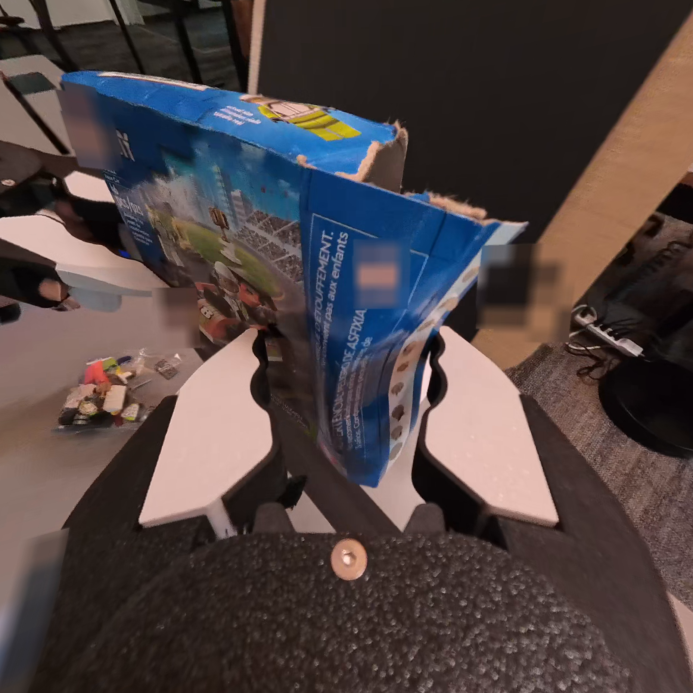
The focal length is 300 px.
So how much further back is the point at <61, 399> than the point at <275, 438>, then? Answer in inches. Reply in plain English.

12.6 inches farther.

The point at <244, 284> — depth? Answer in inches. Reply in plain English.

Around 4.7 inches.

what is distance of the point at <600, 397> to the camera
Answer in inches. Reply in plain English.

I'd estimate 45.2 inches.

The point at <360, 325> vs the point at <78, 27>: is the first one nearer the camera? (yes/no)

yes

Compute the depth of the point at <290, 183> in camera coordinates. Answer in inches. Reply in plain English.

Somewhere near 2.9 inches.

